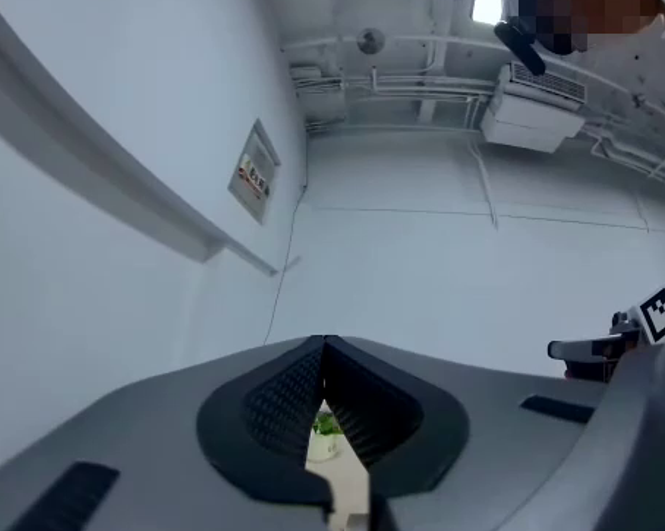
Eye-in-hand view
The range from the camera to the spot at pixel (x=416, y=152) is 201 centimeters.
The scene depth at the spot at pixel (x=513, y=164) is 183 centimeters.
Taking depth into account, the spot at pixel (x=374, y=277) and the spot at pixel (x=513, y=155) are 207 centimeters apart.
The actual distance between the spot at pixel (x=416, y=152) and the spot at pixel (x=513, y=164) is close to 109 centimeters.
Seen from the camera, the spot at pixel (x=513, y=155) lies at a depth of 185 centimeters.
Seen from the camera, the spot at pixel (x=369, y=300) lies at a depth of 171 centimeters.
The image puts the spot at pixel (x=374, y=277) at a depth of 175 centimeters.
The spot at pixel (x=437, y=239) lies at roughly 176 centimeters from the camera.
